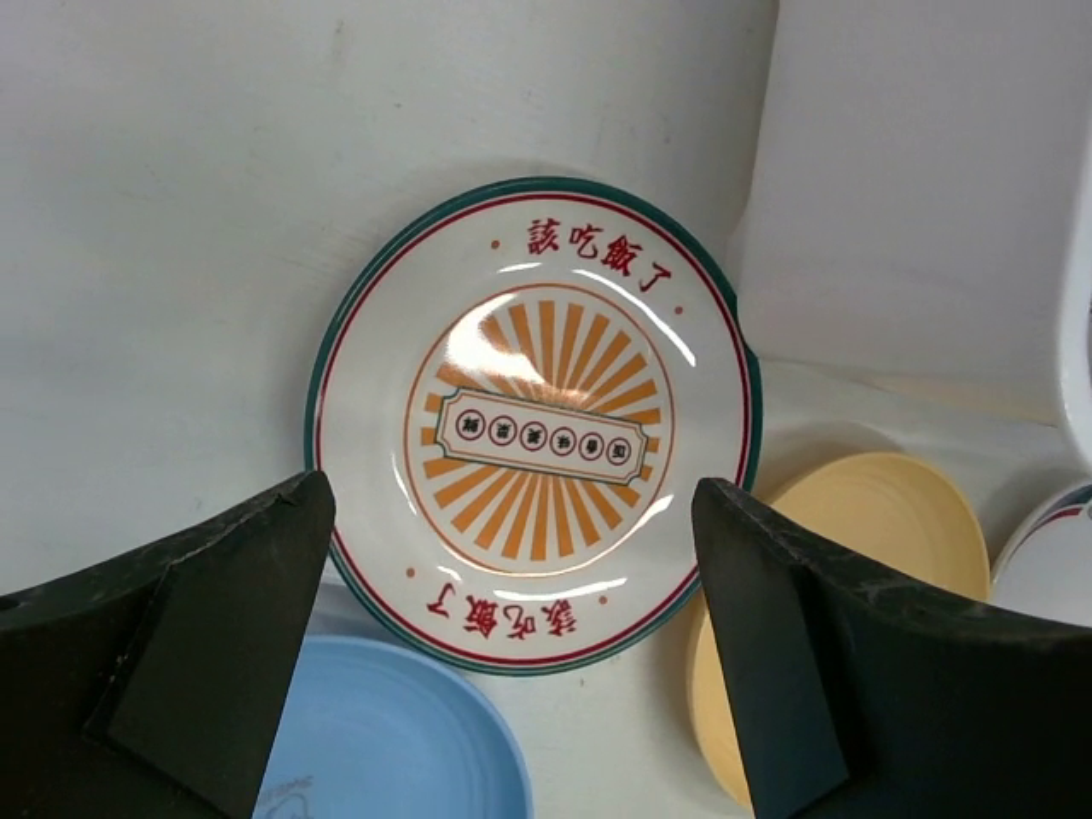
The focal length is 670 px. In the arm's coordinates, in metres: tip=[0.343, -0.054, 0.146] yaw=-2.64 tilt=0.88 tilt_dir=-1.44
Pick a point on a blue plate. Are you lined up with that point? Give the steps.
Blue plate: at (384, 734)
Going straight down, the gripper lands at: (399, 435)
Offset right in the image ≈ -0.006 m
Offset up in the image ≈ -0.127 m
Image right, in the arm's axes = (cos(yaw), sin(yaw)) = (cos(-2.64), sin(-2.64)) = (-0.877, -0.481)
Image up, in the arm's axes = (-sin(yaw), cos(yaw)) = (0.481, -0.877)
Move = offset right × image right + offset up × image up = -0.006 × (-0.877, -0.481) + (-0.127) × (0.481, -0.877) = (-0.056, 0.114) m
New position = tip + move = (0.343, -0.054) + (-0.056, 0.114) = (0.287, 0.060) m
Distance to move = √((-0.056)² + 0.114²) = 0.127 m
Lined up (within 0.02 m)? 0.127 ≥ 0.02, so no
